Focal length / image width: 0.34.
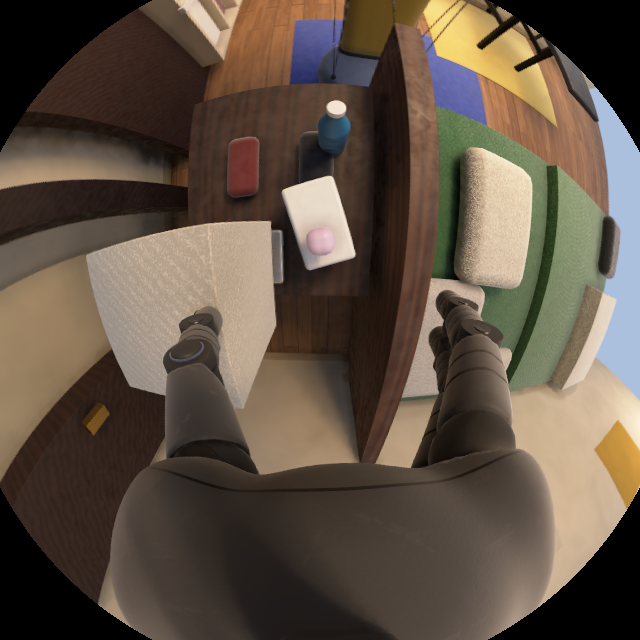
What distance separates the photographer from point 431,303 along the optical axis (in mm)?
688

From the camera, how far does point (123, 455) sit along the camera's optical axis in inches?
17.54

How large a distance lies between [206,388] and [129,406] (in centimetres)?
87.4

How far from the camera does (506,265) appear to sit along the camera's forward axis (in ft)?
1.97

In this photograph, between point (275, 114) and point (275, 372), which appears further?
point (275, 372)

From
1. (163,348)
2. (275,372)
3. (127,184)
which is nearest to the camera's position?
(163,348)

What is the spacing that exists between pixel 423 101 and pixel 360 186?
11.68 inches

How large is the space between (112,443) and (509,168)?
1.72 m

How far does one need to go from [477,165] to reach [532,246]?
0.59 meters

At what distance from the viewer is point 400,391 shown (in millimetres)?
572

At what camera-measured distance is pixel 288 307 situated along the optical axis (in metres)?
1.38

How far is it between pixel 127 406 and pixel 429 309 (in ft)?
3.82

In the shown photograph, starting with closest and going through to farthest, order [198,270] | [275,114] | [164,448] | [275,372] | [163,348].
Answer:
[198,270]
[163,348]
[275,114]
[164,448]
[275,372]

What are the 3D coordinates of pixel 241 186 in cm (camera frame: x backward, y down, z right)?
(-46.9, -34.9, -20.5)

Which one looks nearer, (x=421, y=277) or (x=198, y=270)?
(x=198, y=270)

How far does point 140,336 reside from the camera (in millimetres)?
190

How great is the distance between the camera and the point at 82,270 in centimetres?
47.8

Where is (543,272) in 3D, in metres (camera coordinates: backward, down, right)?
(-0.692, -0.251, 1.179)

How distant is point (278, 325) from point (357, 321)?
622mm

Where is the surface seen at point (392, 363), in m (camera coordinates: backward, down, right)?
(-0.528, 0.111, 0.185)

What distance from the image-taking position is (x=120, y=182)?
44.8 cm

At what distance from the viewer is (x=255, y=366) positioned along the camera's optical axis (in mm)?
285

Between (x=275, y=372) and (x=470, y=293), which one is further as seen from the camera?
(x=275, y=372)
